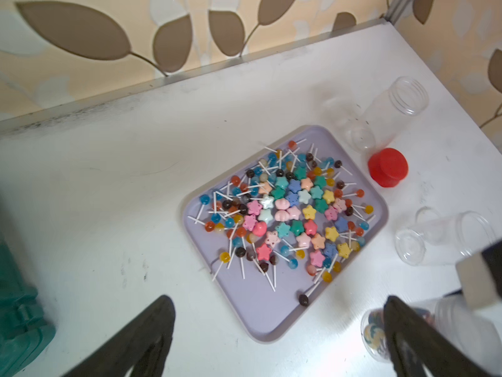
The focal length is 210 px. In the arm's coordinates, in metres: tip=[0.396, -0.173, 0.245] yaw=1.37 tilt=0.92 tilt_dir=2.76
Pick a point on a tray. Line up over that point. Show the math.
Tray: at (266, 313)
Going straight down, the gripper lands at: (243, 296)
Error right in the image ≈ 0.033 m
Error up in the image ≈ -0.020 m
Image right, in the arm's axes = (cos(yaw), sin(yaw)) = (cos(1.37), sin(1.37)) = (0.199, 0.980)
Image up, in the arm's axes = (-sin(yaw), cos(yaw)) = (-0.980, 0.199)
Move = error right × image right + error up × image up = 0.033 × (0.199, 0.980) + (-0.020) × (-0.980, 0.199) = (0.026, 0.028) m
New position = tip + move = (0.396, -0.173) + (0.026, 0.028) = (0.422, -0.145) m
Length of the move = √(0.026² + 0.028²) = 0.038 m
Lined up already (within 0.02 m)? 0.038 ≥ 0.02, so no
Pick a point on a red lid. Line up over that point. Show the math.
Red lid: at (388, 166)
Going straight down, the gripper lands at: (243, 296)
Error right in the image ≈ 0.257 m
Error up in the image ≈ 0.206 m
Image right, in the arm's axes = (cos(yaw), sin(yaw)) = (cos(1.37), sin(1.37)) = (0.199, 0.980)
Image up, in the arm's axes = (-sin(yaw), cos(yaw)) = (-0.980, 0.199)
Move = error right × image right + error up × image up = 0.257 × (0.199, 0.980) + 0.206 × (-0.980, 0.199) = (-0.151, 0.293) m
New position = tip + move = (0.396, -0.173) + (-0.151, 0.293) = (0.245, 0.120) m
Length of the move = √((-0.151)² + 0.293²) = 0.330 m
Lined up already (within 0.02 m)? 0.330 ≥ 0.02, so no
